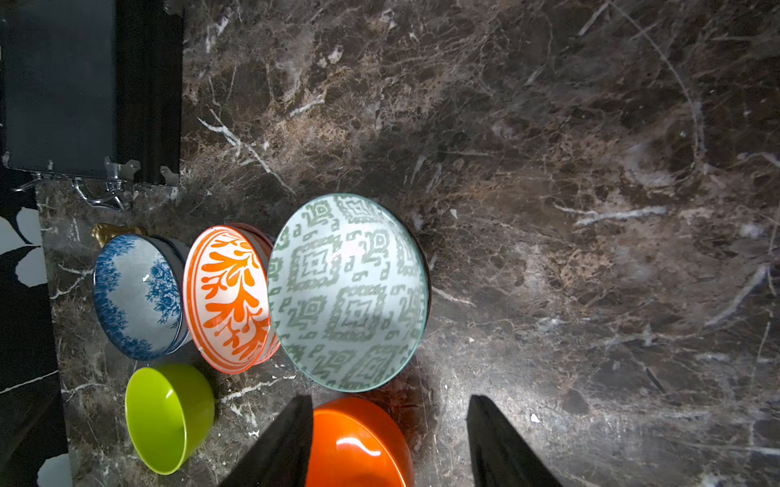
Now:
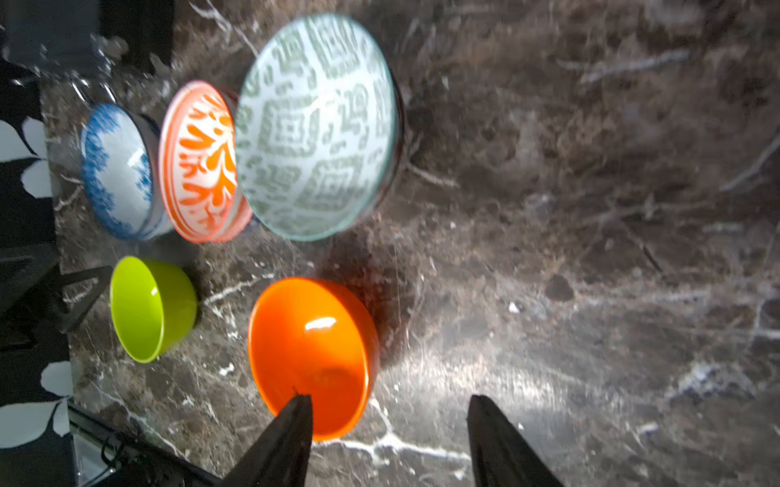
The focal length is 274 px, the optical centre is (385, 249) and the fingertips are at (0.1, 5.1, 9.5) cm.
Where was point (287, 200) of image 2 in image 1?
[317, 334]
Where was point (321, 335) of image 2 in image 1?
[353, 448]
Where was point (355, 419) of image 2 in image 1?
out of view
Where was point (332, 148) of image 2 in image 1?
[354, 276]
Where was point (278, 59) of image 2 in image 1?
[307, 218]
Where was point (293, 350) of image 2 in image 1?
[326, 464]
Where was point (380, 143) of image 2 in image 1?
[403, 280]
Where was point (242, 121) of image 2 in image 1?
[273, 271]
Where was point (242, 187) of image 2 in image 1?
[276, 331]
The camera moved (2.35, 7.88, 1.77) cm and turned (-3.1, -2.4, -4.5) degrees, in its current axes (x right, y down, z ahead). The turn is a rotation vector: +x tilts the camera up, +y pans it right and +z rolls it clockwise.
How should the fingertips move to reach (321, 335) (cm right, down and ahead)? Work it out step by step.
Match in image 1: (353, 448)
Lens distortion: small, but non-square pixels can throw off triangulation
Depth by eye ≈ 24.4 cm
Right of the camera ≈ -5.7 cm
Down from the camera ≈ 7.1 cm
Offset = (right, down, depth) − fingertips = (-5.7, 7.1, 24.4) − (0.1, 5.1, 9.5) = (-5.8, 2.0, 14.9) cm
If I closed now, would that point be between the fingertips? no
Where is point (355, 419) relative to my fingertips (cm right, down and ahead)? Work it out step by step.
Match in image 1: out of view, so can't triangulate
Depth by eye ≈ 18.0 cm
Right of the camera ≈ -2.0 cm
Down from the camera ≈ 10.4 cm
Offset = (right, down, depth) − fingertips = (-2.0, 10.4, 18.0) − (0.1, 5.1, 9.5) = (-2.1, 5.3, 8.5) cm
If I closed now, would that point be between the fingertips? no
